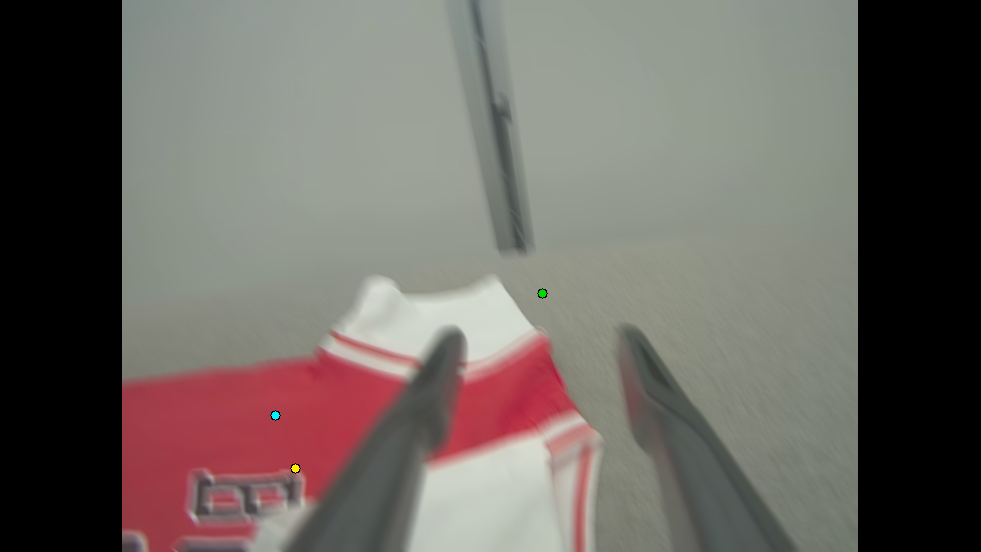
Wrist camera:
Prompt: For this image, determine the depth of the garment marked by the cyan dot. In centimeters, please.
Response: 23.8 centimeters

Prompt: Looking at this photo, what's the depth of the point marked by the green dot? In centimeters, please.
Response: 31.6 centimeters

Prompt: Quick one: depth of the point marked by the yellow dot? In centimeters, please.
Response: 20.2 centimeters

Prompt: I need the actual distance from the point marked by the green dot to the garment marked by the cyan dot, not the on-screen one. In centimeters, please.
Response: 20.3 centimeters

